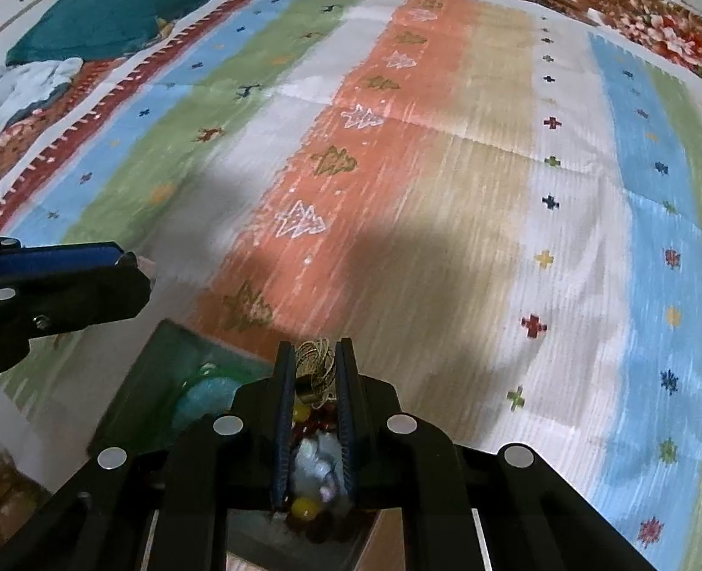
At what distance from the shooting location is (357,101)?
359 millimetres

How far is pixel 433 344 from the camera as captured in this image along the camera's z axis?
0.238 meters

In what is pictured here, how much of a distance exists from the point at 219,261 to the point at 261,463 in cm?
22.5

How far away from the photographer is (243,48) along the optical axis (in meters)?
0.442

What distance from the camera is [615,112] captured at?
345mm

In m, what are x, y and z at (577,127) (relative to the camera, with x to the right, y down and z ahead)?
(0.251, -0.166, 0.332)

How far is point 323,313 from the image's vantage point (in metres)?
0.253

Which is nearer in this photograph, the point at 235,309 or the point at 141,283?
the point at 141,283

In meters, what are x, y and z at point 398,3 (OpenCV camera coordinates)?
(0.087, -0.449, 0.480)

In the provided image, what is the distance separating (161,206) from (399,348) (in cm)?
23.9

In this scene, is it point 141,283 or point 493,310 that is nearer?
point 141,283

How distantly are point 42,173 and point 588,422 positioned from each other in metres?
0.606

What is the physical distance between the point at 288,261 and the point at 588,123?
0.360 m

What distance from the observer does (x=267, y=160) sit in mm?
324

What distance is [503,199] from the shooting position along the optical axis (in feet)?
0.957

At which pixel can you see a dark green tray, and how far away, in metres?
[151,384], 0.181 metres

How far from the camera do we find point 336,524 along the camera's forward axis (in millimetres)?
181

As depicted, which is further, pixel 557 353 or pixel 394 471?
pixel 557 353
